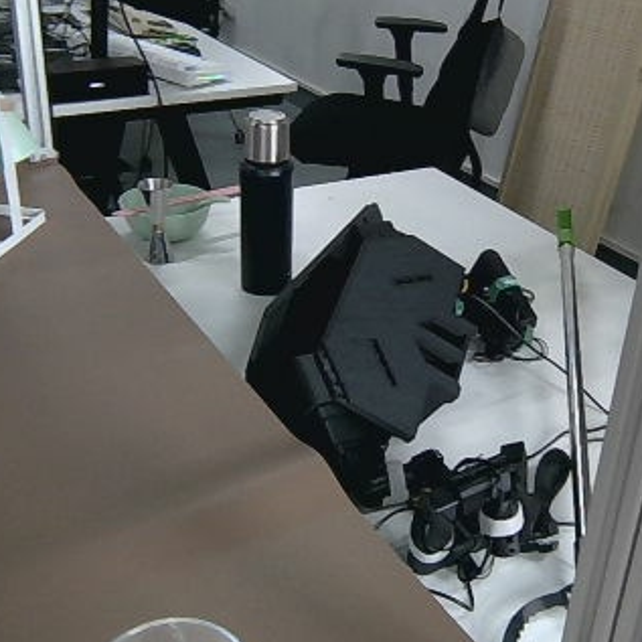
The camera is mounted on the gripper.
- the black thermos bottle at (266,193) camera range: 122 cm
